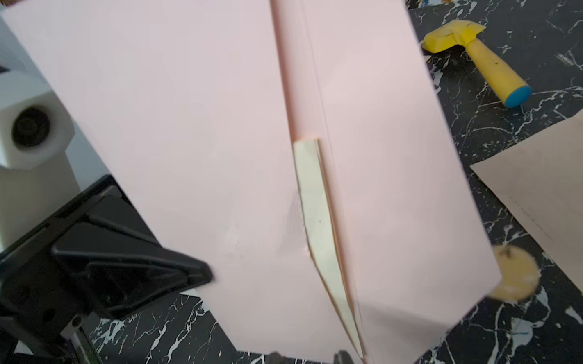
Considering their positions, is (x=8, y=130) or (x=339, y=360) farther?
(x=8, y=130)

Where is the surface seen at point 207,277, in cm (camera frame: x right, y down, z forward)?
(-4.3, 4.7, 14.3)

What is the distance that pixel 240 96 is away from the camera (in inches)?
3.42

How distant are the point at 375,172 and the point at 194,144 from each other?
0.063 m

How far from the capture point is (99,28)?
0.299 feet

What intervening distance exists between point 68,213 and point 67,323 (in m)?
0.059

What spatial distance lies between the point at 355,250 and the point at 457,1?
0.528 meters

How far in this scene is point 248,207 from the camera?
0.107 m

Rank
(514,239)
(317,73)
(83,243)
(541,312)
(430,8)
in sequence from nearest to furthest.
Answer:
(317,73)
(83,243)
(541,312)
(514,239)
(430,8)

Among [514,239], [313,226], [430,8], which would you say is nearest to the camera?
[313,226]

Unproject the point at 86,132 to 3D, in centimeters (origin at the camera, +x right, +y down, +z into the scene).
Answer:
(-7.4, -1.6, 10.7)

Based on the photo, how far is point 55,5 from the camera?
0.301ft

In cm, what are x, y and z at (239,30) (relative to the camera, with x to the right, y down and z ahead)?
(-1.3, -3.7, 7.8)

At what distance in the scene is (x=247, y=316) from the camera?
152mm

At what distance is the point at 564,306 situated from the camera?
17.8cm

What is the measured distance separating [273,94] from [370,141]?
0.032 m

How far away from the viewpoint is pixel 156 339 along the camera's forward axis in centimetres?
34.4

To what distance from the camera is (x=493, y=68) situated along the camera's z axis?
0.303 metres

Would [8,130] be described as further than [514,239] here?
No

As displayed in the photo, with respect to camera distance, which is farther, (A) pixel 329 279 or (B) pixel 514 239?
(B) pixel 514 239

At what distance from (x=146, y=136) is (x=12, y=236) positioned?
10.5 cm

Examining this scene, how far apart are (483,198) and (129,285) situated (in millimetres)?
295

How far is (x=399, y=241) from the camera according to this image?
9.0 centimetres
